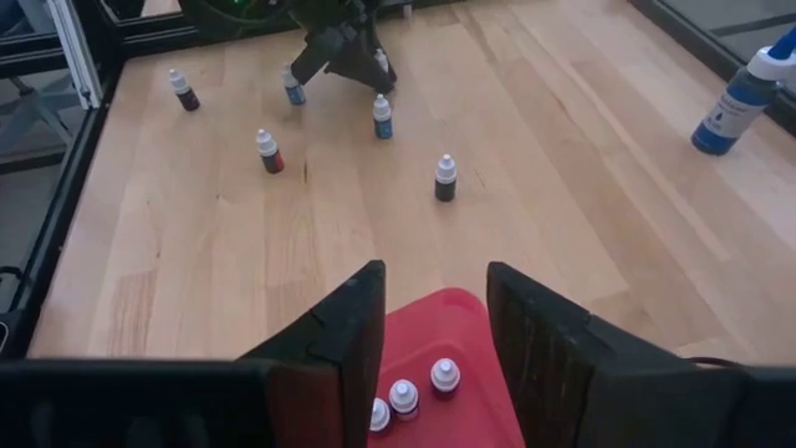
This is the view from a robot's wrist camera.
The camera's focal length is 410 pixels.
- Pushing the blue bottle seen at (x=755, y=86) over toward the white-capped bottle seen at (x=404, y=397): right or left, camera view?
= left
- Which way, right or left in the camera view, would the white-capped bottle seen at (x=404, y=397) need to slide to close the horizontal gap with the blue bottle seen at (x=755, y=86)?
= right
- A caption banner slides in from one edge of the photo. From which edge, bottom or top, must it come to cover the blue bottle seen at (x=755, y=86) before the white-capped bottle seen at (x=404, y=397)?
= top
